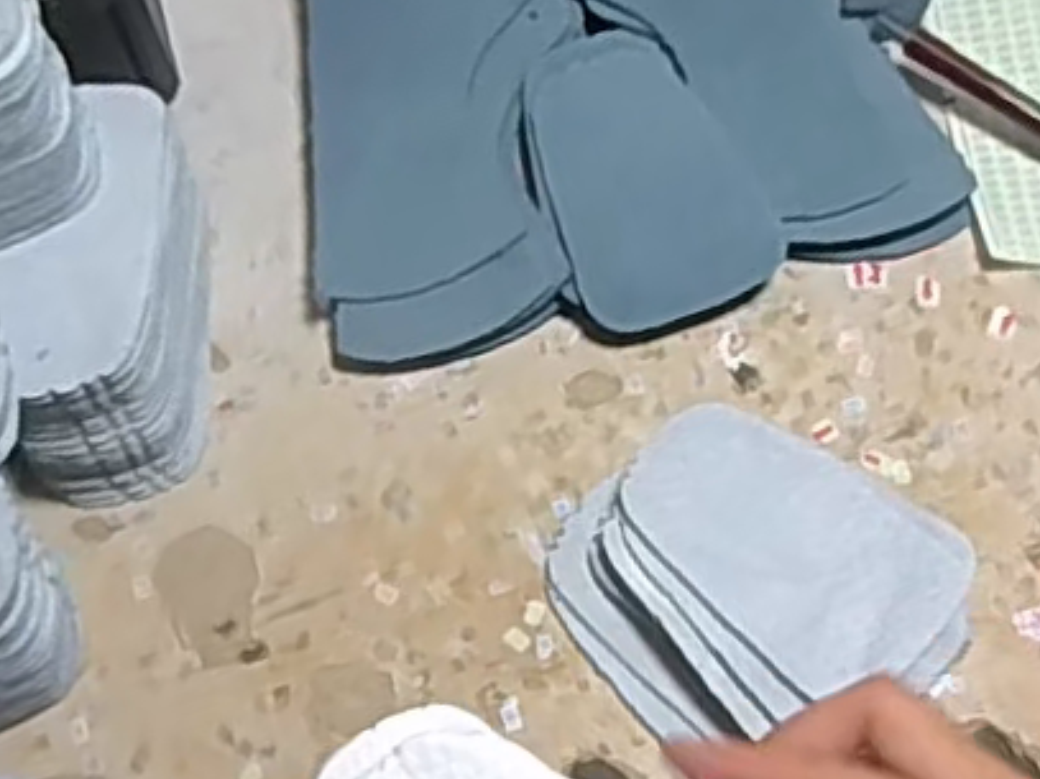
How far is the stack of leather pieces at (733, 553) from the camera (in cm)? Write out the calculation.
Edges: (545, 572), (975, 572)
True span ≈ 12.2 cm
Span in the image = 975 − 545 = 430 px
Focal length ≈ 1430 px
Distance = focal length × true span ÷ span in the image = 1430 × 12.2 ÷ 430 = 40.6 cm
